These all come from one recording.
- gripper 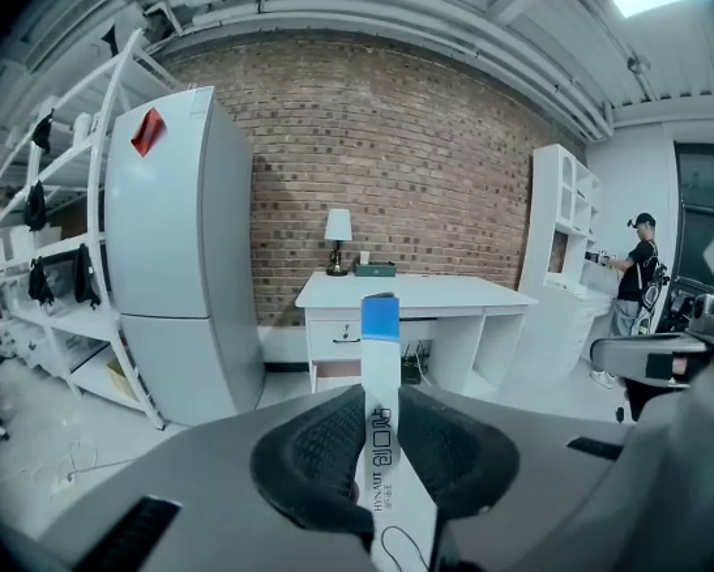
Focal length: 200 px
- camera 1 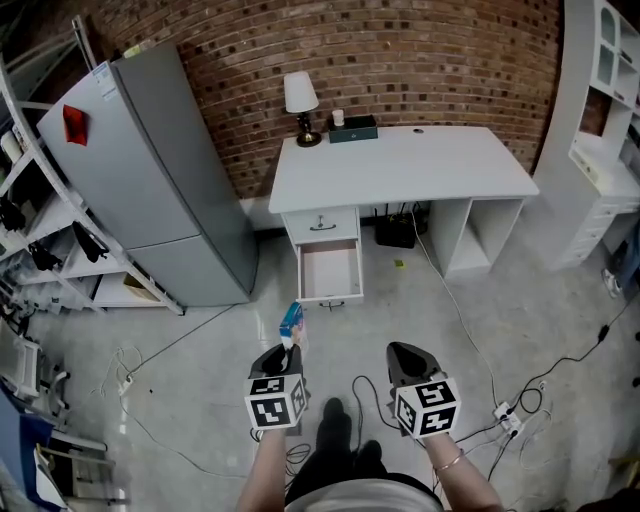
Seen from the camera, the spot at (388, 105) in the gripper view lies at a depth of 1100mm.
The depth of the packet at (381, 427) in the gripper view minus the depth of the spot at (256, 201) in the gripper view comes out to -1084mm.
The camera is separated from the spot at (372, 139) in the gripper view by 1163mm.
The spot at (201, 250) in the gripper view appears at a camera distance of 663mm.
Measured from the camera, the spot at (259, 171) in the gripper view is 1133mm away.
